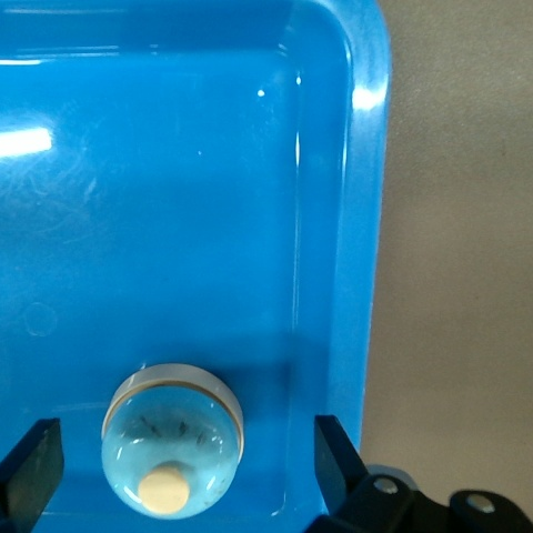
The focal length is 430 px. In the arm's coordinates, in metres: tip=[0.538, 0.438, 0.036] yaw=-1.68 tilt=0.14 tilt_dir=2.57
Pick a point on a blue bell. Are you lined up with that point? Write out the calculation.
Blue bell: pixel (171, 441)
Spot straight below the gripper: (188, 418)
Gap right in the image ≈ -0.006 m
Gap up in the image ≈ -0.008 m
Image right, in the arm's axes = (cos(yaw), sin(yaw)) = (cos(-1.68), sin(-1.68)) = (-0.109, -0.994)
Image up, in the arm's axes = (-sin(yaw), cos(yaw)) = (0.994, -0.109)
Move = gap right · image right + gap up · image up = -0.006 · (-0.109, -0.994) + (-0.008) · (0.994, -0.109) = (-0.007, 0.007) m
New position = tip + move = (0.538, 0.438) + (-0.007, 0.007) = (0.531, 0.445) m
Length of the move = √((-0.007)² + 0.007²) = 0.010 m
Lined up (within 0.02 m)? 0.010 < 0.02, so yes
